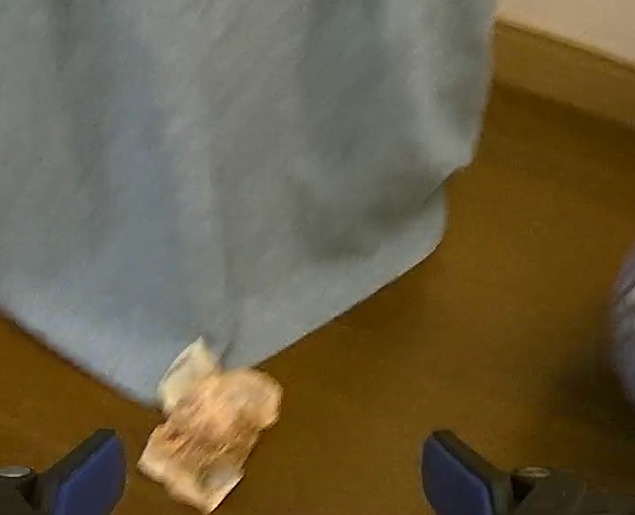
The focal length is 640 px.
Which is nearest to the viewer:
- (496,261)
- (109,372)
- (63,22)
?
(63,22)

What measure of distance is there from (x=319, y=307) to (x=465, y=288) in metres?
0.11

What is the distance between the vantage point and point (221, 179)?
31.1 centimetres

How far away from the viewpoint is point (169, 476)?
0.959ft

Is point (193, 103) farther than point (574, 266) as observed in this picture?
No

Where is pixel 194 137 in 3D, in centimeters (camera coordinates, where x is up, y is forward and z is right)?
(5.2, 27.0, -5.2)

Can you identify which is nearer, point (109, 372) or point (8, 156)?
point (8, 156)

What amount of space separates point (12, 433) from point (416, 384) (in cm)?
23.2

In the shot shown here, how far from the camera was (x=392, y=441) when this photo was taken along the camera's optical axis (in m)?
0.34

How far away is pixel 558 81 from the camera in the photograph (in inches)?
26.12

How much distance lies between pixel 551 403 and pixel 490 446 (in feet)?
0.18

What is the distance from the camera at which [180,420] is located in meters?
0.29

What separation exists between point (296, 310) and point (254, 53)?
16.5 cm

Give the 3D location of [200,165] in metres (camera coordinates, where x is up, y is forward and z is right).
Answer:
(0.041, 0.279, -0.051)

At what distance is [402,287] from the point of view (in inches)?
16.95

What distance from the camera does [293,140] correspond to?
13.53 inches

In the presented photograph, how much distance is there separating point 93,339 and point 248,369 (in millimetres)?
91

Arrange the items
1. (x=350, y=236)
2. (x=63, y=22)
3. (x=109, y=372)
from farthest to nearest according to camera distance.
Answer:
(x=350, y=236), (x=109, y=372), (x=63, y=22)

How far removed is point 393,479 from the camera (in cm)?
32.3

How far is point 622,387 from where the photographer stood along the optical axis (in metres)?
0.38

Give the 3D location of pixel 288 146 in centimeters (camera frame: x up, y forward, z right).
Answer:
(6.0, 34.4, -1.5)

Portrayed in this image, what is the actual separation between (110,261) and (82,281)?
0.086 feet

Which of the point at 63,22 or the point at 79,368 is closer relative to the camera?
the point at 63,22
